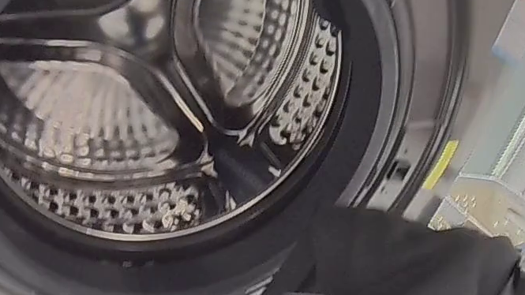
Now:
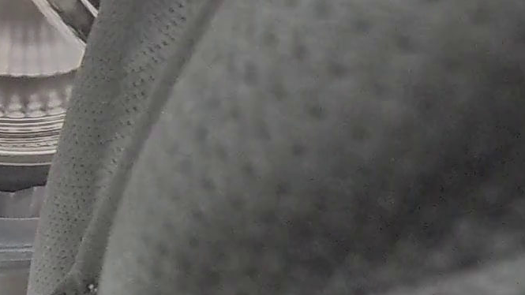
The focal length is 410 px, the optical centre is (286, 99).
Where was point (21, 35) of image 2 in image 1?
[115, 117]
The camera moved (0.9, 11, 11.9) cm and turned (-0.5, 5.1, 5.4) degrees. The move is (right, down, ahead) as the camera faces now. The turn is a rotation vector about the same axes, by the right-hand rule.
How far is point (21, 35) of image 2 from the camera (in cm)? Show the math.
In image 1: (115, 117)
Lens distortion: too large to triangulate
Depth: about 38.4 cm
